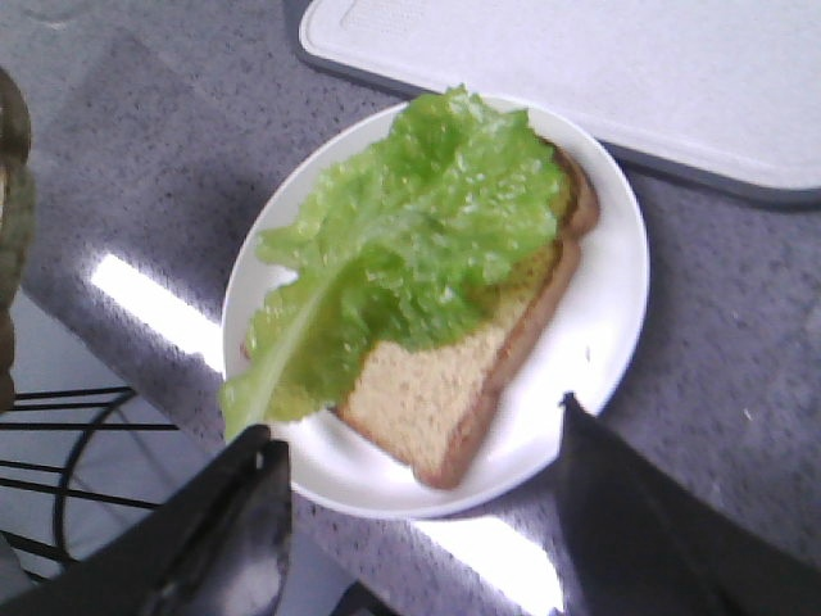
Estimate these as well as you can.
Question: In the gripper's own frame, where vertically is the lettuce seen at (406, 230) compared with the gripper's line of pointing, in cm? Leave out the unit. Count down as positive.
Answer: -1.1

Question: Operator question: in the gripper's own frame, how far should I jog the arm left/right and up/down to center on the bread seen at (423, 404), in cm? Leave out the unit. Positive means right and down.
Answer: 0.3, 4.9

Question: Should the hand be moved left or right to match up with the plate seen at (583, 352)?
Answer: right

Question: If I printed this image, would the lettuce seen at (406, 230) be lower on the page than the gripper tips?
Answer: no

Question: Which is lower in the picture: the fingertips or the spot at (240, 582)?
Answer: the spot at (240, 582)

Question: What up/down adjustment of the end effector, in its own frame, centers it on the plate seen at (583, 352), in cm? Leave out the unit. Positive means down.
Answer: 3.0

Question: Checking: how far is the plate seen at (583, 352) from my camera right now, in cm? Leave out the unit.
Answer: 23.1

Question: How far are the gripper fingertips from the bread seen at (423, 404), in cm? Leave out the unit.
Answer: 11.6

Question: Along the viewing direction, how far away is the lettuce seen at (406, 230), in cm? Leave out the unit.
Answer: 23.2

